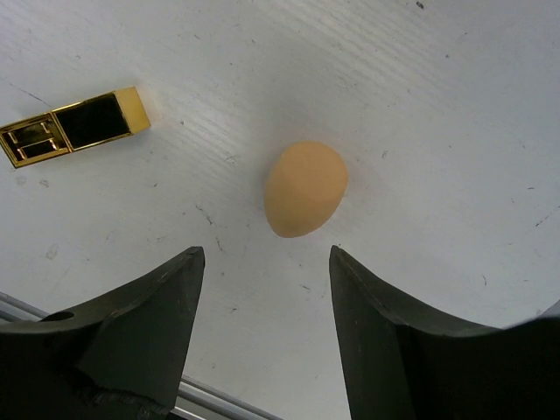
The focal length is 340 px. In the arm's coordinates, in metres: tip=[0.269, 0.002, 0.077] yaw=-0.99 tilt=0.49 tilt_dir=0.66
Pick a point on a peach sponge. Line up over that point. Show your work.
Peach sponge: pixel (304, 187)
Going straight down, the gripper lands at: (272, 218)
Error right in the image ≈ 0.018 m
Error up in the image ≈ 0.020 m
Image right, in the arm's axes = (cos(yaw), sin(yaw)) = (cos(-0.99), sin(-0.99)) = (0.549, -0.836)
Image up, in the arm's axes = (-sin(yaw), cos(yaw)) = (0.836, 0.549)
Move = error right * image right + error up * image up = 0.018 * (0.549, -0.836) + 0.020 * (0.836, 0.549) = (0.027, -0.004) m
Target = tip + move = (0.269, 0.002) + (0.027, -0.004) = (0.296, -0.002) m
Distance to move = sqrt(0.027^2 + (-0.004)^2) = 0.027 m
Lined up before the move (within 0.02 m)? 0.027 >= 0.02, so no
